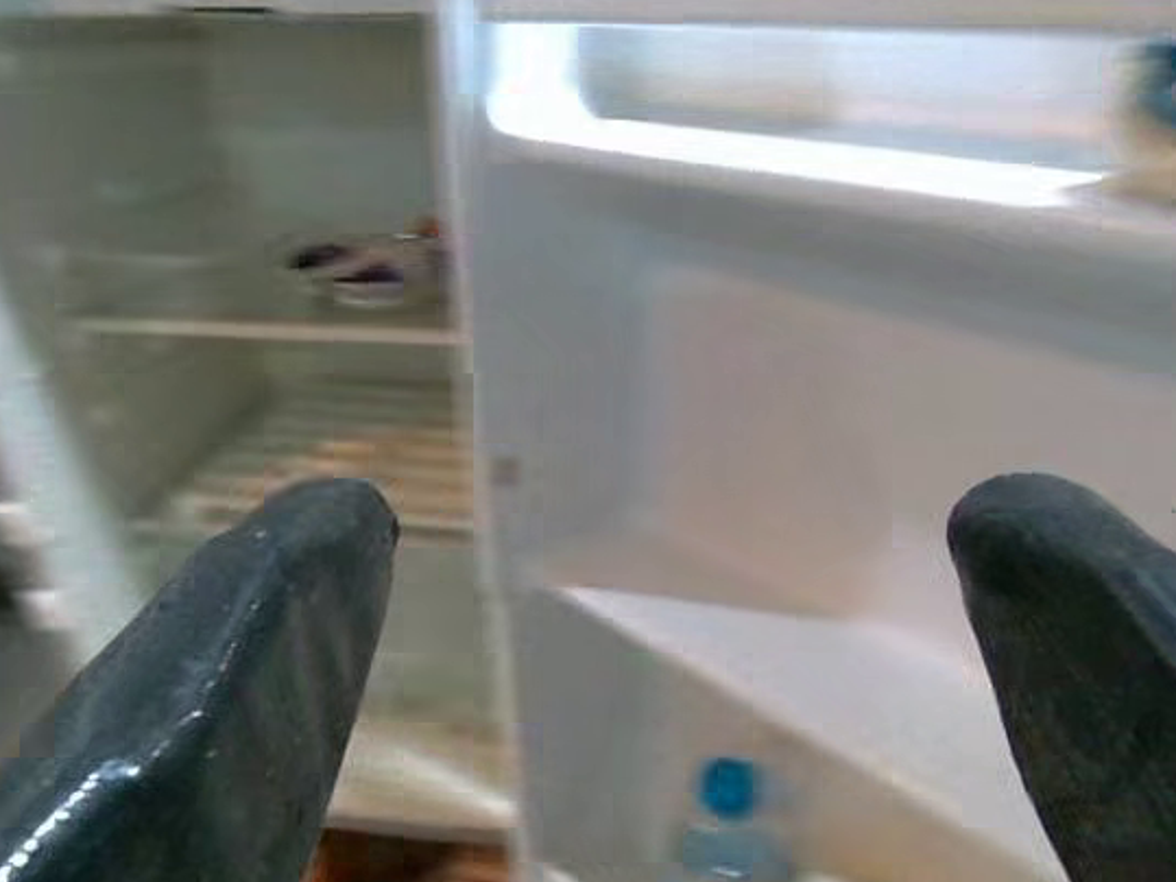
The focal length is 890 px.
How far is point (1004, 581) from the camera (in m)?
0.09
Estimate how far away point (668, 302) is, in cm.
39.1
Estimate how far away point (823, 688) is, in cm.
35.6
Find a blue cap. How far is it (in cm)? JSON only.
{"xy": [727, 778], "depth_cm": 45.3}
